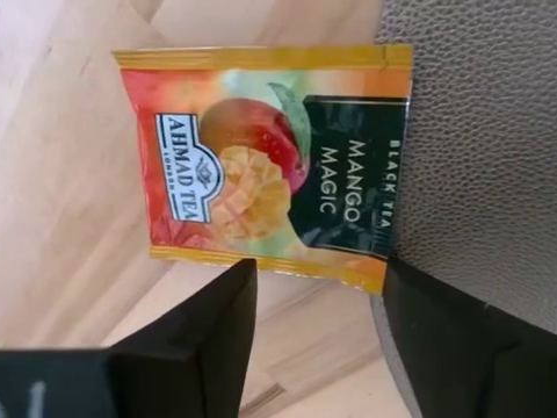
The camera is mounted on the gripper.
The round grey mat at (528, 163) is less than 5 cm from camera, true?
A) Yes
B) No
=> B) No
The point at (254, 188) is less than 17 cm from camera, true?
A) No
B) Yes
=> B) Yes
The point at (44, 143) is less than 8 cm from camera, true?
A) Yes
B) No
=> B) No
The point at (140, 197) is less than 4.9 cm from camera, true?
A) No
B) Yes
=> A) No
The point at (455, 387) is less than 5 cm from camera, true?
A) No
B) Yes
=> A) No
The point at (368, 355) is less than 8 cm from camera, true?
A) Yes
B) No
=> B) No
